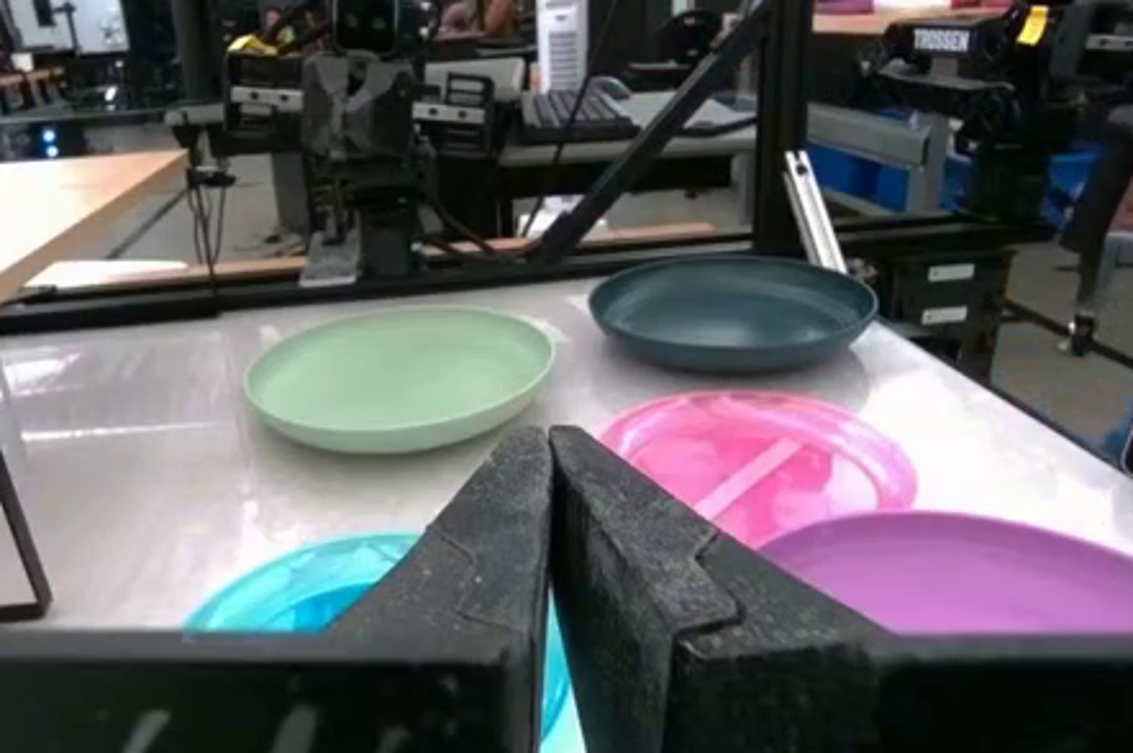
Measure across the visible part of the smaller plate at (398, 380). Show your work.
Actual size ≈ 19.5 cm
Edge pixels: (247, 380), (542, 380)
Size in pixels = 542 − 247 = 295 px
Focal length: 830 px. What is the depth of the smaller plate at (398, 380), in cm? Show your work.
Distance from the camera = focal length × actual size ÷ size in pixels = 830 × 19.5 ÷ 295 = 54.9 cm
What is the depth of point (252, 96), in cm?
57.0
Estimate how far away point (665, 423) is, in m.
0.482
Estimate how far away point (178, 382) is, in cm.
60.2
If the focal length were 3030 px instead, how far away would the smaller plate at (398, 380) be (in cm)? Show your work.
Distance from the camera = focal length × actual size ÷ size in pixels = 3030 × 19.5 ÷ 295 = 200.3 cm
